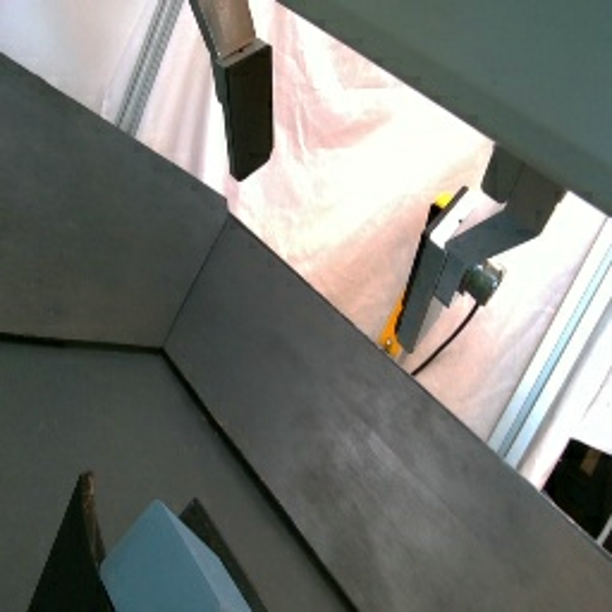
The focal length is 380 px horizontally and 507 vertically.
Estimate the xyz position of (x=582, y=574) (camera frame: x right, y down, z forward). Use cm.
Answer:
(26.7, 18.8, 35.0)

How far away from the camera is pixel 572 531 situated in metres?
0.369

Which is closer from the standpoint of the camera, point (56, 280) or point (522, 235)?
point (522, 235)

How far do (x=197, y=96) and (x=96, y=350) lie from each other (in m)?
0.573

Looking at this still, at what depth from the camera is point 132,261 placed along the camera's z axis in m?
0.452

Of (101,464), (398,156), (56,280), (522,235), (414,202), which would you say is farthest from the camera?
(398,156)

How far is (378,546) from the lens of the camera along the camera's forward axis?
1.178 ft

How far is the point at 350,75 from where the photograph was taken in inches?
27.31

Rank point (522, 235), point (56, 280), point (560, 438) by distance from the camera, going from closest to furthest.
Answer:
point (522, 235) → point (56, 280) → point (560, 438)

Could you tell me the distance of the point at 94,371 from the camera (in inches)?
14.90

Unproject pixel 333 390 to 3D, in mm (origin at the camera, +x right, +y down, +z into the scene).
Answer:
(42, 74, 450)

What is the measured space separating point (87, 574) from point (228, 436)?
25.2cm

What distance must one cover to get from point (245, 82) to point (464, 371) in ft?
1.583

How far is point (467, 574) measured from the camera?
1.140 feet

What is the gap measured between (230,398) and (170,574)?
28.7 centimetres

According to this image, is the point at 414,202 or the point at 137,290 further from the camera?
the point at 414,202

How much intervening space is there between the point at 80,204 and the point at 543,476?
0.578m

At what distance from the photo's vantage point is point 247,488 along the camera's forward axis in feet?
1.265

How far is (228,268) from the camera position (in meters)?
0.554

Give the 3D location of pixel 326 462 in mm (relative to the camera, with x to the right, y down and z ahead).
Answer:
(30, 124, 402)

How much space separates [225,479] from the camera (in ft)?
1.234

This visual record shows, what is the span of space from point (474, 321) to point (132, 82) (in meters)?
0.853

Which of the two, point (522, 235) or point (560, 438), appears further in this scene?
point (560, 438)
